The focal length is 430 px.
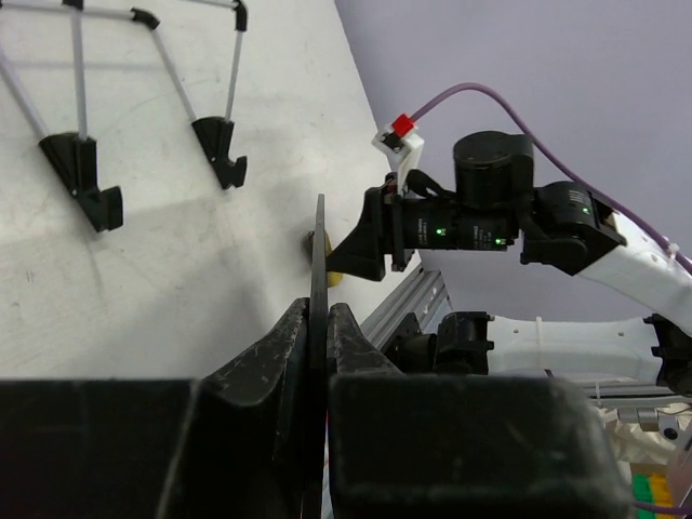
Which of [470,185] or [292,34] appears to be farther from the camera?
[292,34]

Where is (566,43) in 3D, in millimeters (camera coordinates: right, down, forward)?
(363, -349, 667)

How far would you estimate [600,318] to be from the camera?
2.583 ft

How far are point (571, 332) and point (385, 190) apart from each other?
0.305 metres

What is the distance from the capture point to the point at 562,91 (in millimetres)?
690

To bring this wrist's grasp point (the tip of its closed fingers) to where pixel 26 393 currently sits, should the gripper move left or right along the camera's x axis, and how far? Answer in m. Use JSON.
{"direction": "left", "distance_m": 0.019}

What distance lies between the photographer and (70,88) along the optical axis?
12.52 inches

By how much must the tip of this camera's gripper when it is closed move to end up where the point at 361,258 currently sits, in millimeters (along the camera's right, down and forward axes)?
(32, -22, 324)

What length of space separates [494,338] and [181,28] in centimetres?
51.4

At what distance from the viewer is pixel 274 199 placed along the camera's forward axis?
1.632 feet

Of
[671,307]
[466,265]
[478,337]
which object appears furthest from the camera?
[466,265]

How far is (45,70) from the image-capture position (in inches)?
12.01

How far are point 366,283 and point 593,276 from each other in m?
0.303

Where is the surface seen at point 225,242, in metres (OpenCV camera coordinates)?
(-0.111, -0.020, 0.417)

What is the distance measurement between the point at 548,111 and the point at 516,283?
12.61 inches

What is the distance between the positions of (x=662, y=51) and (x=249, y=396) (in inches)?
31.95

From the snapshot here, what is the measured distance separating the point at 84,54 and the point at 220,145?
127 millimetres

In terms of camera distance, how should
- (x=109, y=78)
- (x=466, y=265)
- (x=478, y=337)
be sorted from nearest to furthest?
(x=109, y=78) → (x=478, y=337) → (x=466, y=265)

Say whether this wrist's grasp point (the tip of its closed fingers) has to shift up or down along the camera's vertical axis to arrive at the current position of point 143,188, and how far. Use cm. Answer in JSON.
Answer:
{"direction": "up", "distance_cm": 7.9}

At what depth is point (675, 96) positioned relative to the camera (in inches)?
24.79

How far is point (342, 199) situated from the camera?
63.2 centimetres

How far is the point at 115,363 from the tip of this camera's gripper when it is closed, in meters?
0.225

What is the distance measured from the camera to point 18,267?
0.265 m

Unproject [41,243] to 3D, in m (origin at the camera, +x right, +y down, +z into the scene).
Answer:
(-0.197, -0.013, 0.279)

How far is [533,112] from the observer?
0.718m

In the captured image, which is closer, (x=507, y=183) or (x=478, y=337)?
(x=507, y=183)

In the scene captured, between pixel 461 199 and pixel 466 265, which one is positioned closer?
pixel 461 199
